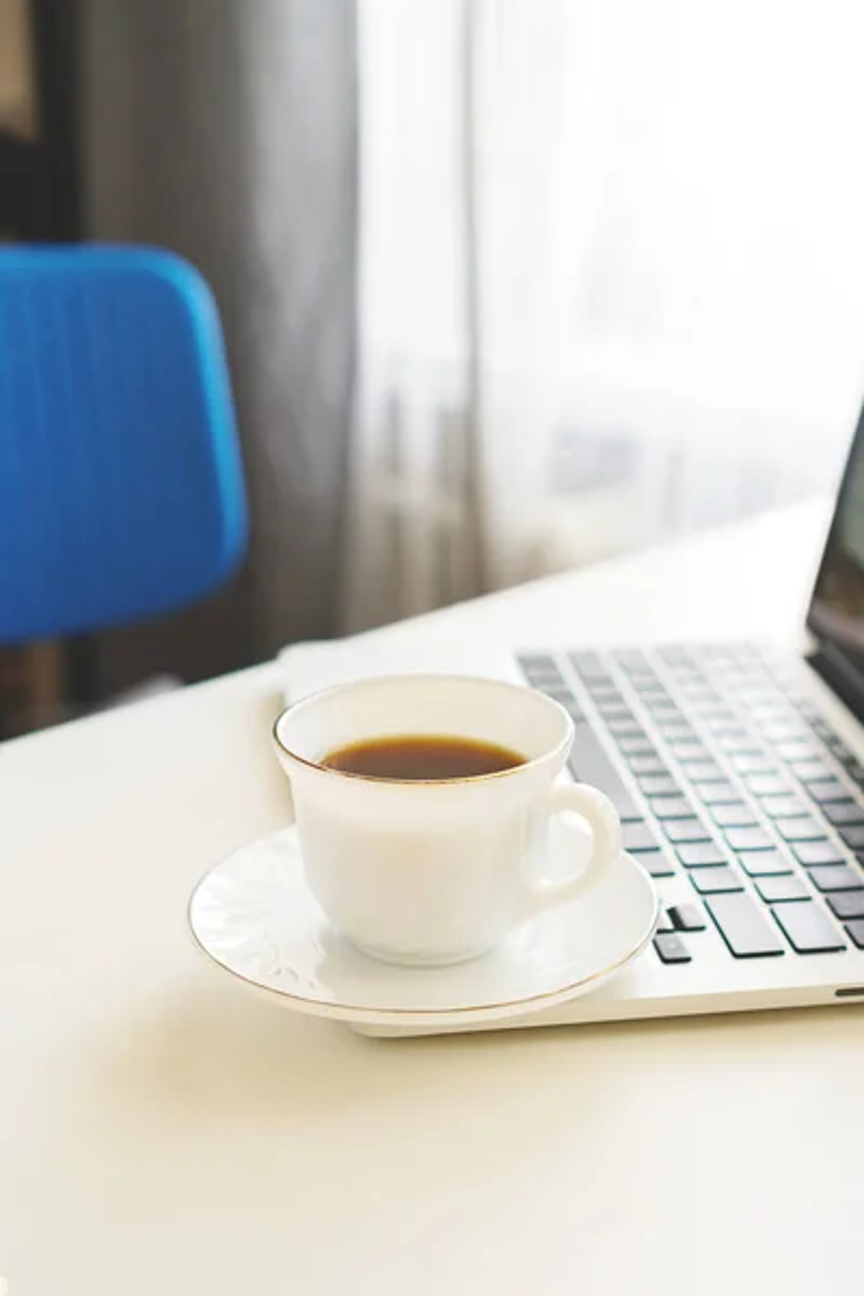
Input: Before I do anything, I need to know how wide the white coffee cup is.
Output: ~8.7 cm.
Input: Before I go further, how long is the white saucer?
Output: ~13.3 cm.
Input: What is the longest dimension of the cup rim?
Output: ~9.1 cm.
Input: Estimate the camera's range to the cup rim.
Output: ~66.3 cm.
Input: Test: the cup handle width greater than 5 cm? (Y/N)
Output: N.
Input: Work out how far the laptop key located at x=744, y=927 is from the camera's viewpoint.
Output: ~69.8 cm.
